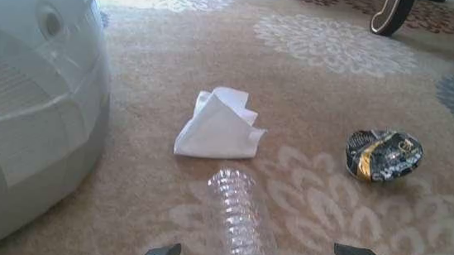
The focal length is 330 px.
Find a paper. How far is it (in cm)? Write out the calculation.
Location: (219, 131)
Edge pixels: (218, 157), (223, 87)
Apparent size = √((223 − 218)² + (157 − 87)²) = 70 px
Real size ≈ 9.0 cm
Distance = focal length × real size ÷ apparent size = 330 × 9.0 ÷ 70 = 42.4 cm
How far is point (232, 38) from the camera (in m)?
0.79
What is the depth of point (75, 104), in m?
0.30
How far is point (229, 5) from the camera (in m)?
1.02
